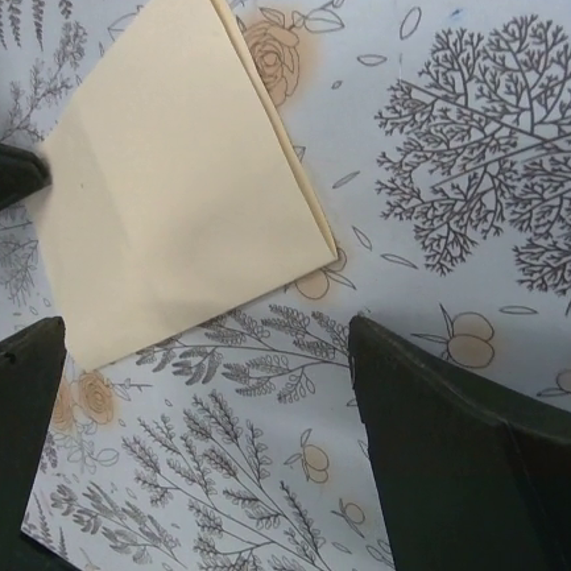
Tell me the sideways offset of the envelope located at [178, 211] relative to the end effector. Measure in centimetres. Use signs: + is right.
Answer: -1.0
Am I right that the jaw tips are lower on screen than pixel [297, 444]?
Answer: no
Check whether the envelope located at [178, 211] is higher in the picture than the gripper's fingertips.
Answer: yes
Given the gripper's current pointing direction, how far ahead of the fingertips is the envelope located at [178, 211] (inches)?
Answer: 2.1
